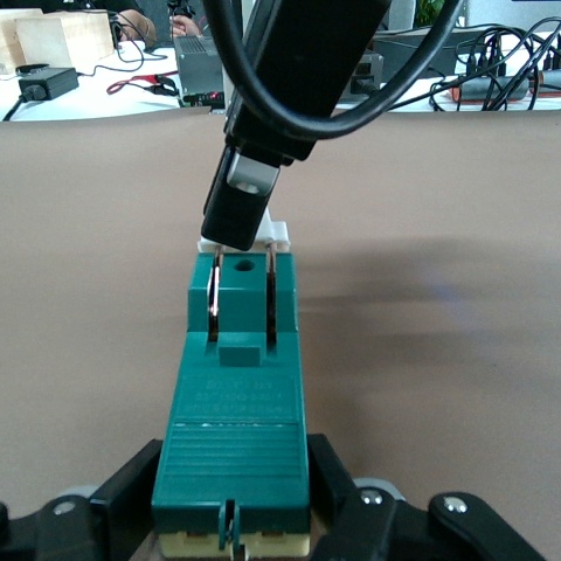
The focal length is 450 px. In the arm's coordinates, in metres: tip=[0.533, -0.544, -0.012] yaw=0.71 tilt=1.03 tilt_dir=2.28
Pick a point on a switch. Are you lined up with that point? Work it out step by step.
Switch: at (234, 399)
Spot straight below the gripper: (238, 456)
Error right in the image ≈ 0.001 m
Error up in the image ≈ -0.001 m
Image right, in the arm's axes = (cos(yaw), sin(yaw)) = (cos(0.71), sin(0.71)) = (0.758, 0.652)
Image up, in the arm's axes = (-sin(yaw), cos(yaw)) = (-0.652, 0.758)
Move = error right × image right + error up × image up = 0.001 × (0.758, 0.652) + (-0.001) × (-0.652, 0.758) = (0.001, 0.000) m
New position = tip + move = (0.533, -0.544) + (0.001, 0.000) = (0.534, -0.544) m
Length of the move = √(0.001² + 0.000²) = 0.001 m
Lined up (within 0.02 m)? 0.001 < 0.02, so yes
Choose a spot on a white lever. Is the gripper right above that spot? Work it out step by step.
White lever: at (281, 237)
Spot straight below the gripper: (238, 456)
Error right in the image ≈ 0.019 m
Error up in the image ≈ 0.076 m
Image right, in the arm's axes = (cos(yaw), sin(yaw)) = (cos(0.71), sin(0.71)) = (0.758, 0.652)
Image up, in the arm's axes = (-sin(yaw), cos(yaw)) = (-0.652, 0.758)
Move = error right × image right + error up × image up = 0.019 × (0.758, 0.652) + 0.076 × (-0.652, 0.758) = (-0.035, 0.070) m
New position = tip + move = (0.533, -0.544) + (-0.035, 0.070) = (0.498, -0.474) m
Length of the move = √((-0.035)² + 0.070²) = 0.078 m
Lined up (within 0.02 m)? 0.078 ≥ 0.02, so no
